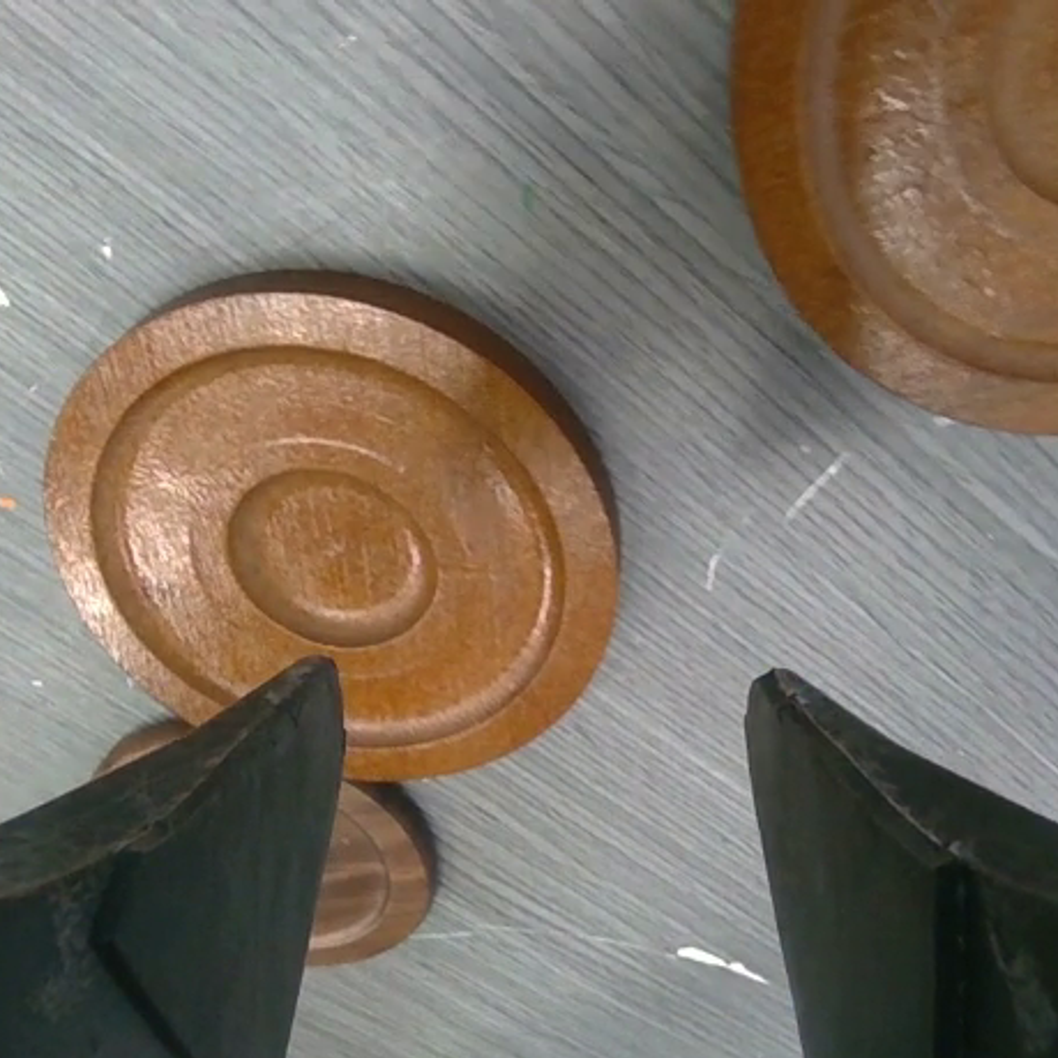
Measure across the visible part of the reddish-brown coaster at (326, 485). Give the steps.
Physical size: about 10.6 cm
Edge pixels: (58, 420), (612, 615)
Size in pixels = sqrt((612 - 58)^2 + (615 - 420)^2) = 587 px
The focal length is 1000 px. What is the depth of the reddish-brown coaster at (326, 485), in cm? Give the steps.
Distance from the camera = focal length * physical size / size in pixels = 1000 * 10.6 / 587 = 18.1 cm
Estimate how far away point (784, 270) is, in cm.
14.8
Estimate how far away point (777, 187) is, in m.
0.141
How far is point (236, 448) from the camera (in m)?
0.178
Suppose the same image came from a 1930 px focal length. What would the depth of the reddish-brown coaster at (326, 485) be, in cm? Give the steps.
Distance from the camera = focal length * physical size / size in pixels = 1930 * 10.6 / 587 = 34.9 cm
